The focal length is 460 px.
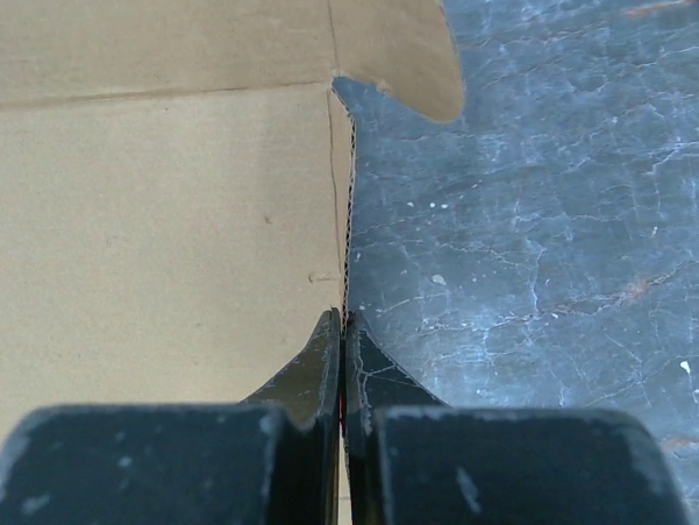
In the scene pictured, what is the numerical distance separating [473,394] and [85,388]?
22.7 cm

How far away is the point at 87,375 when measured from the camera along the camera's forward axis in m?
0.244

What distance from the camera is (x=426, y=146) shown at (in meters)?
0.282

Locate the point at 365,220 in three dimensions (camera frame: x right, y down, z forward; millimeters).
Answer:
(10, -26, 285)

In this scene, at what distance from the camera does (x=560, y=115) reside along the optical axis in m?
0.278

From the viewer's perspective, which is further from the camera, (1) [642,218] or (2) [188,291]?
(1) [642,218]

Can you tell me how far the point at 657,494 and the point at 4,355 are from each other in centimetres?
31.4

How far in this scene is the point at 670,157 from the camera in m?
0.275

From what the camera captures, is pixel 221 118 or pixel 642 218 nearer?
pixel 221 118

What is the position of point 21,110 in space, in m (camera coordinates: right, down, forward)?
(-0.170, -0.079, 0.234)

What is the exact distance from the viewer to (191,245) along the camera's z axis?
8.96 inches

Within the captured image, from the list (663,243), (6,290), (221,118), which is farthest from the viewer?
(663,243)

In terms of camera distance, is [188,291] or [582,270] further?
[582,270]

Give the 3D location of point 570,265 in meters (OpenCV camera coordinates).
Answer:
(0.137, 0.002, 0.279)

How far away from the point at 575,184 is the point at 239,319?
0.215m

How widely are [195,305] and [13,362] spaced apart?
12.2 centimetres

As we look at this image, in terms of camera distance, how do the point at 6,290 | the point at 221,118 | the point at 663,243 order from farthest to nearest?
the point at 663,243, the point at 6,290, the point at 221,118

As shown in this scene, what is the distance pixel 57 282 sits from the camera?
24.3 cm

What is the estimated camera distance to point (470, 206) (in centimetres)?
28.2

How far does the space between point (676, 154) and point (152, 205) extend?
1.002 ft

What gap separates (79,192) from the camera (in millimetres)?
239

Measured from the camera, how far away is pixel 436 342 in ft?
0.933

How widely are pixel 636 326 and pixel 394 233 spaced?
16.1 centimetres
